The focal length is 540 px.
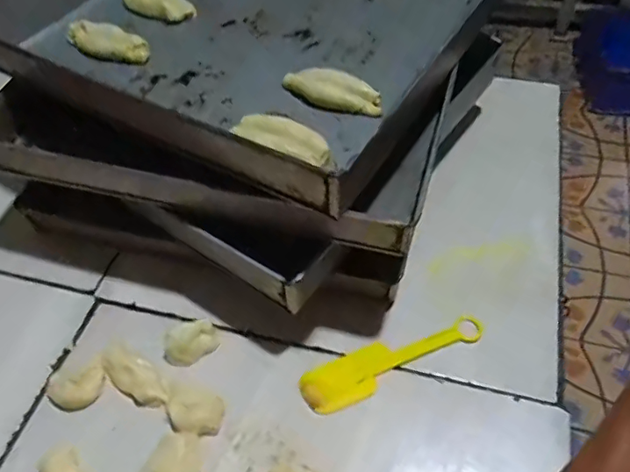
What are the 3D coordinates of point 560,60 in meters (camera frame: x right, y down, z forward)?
(1.124, -0.803, 2.488)

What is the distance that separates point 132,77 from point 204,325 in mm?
279

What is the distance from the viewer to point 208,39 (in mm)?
625

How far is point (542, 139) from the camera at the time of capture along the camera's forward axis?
820 mm

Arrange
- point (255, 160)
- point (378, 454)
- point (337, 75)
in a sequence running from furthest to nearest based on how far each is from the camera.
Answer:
point (337, 75) > point (378, 454) > point (255, 160)

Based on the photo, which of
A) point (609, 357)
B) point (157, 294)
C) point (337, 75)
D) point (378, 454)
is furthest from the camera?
point (609, 357)

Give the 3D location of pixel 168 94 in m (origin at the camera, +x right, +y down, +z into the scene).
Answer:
(-0.154, -0.149, 0.570)

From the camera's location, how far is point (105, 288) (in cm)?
61.8

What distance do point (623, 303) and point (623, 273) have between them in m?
0.115

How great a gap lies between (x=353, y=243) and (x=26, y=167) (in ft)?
1.119

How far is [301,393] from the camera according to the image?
0.522 meters

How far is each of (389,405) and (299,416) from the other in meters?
0.084

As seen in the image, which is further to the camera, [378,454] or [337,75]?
[337,75]

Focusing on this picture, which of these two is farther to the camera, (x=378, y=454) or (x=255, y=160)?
(x=378, y=454)

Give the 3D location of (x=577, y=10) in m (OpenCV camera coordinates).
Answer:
(1.055, -0.907, 2.179)

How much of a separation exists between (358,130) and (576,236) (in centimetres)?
142.0

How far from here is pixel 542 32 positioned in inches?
90.47

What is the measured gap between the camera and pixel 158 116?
47.1 centimetres

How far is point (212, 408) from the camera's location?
515mm

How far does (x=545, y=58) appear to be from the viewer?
99.44 inches

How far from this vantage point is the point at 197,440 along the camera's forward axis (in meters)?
0.499

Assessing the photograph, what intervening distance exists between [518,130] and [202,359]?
572 mm

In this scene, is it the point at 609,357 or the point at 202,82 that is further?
the point at 609,357
